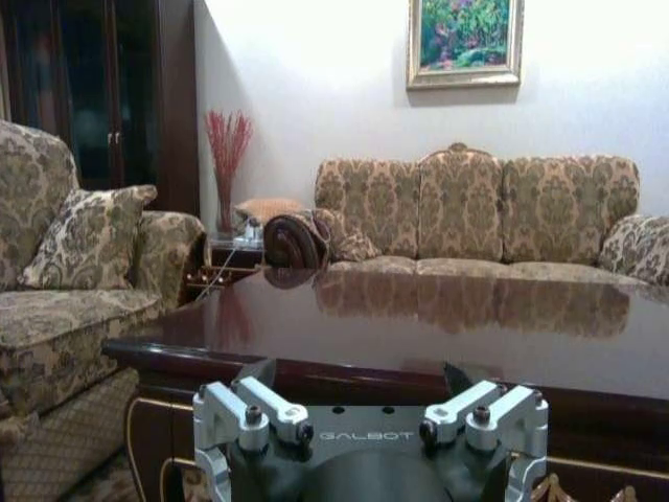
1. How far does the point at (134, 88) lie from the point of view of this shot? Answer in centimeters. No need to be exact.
about 268 cm
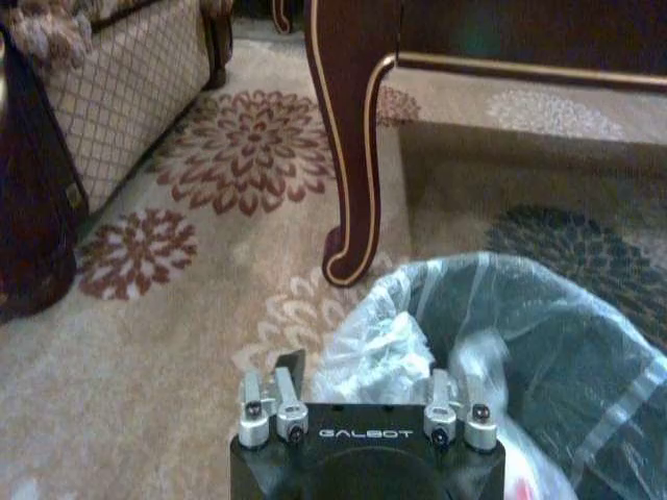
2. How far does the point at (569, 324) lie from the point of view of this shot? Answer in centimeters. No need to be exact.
about 27 cm
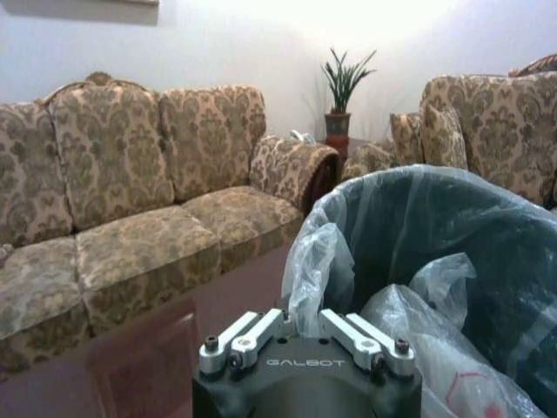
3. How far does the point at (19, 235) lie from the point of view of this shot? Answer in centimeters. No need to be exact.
about 137 cm
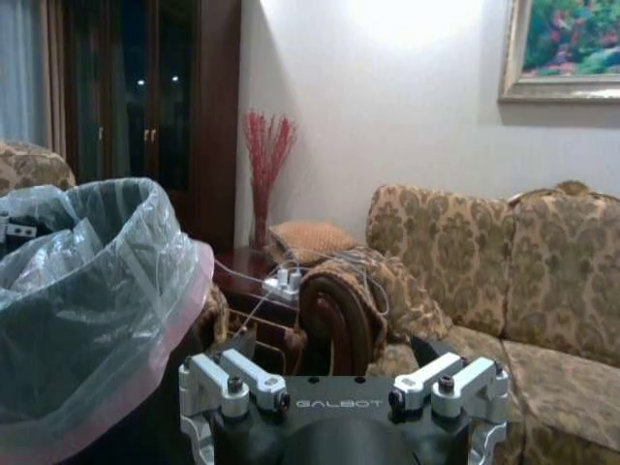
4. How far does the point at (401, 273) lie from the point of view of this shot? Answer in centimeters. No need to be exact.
about 147 cm
